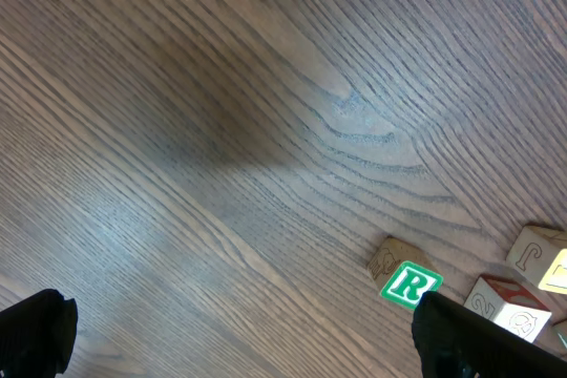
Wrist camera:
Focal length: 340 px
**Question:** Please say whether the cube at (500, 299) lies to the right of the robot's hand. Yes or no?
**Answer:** yes

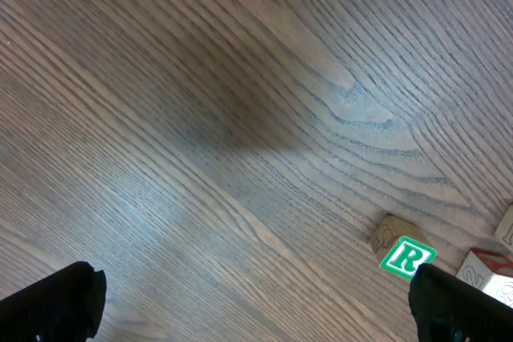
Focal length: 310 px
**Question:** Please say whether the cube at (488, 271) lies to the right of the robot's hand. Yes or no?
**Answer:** yes

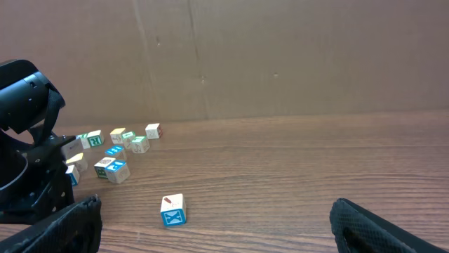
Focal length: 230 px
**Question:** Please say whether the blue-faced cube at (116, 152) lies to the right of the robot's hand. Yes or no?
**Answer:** no

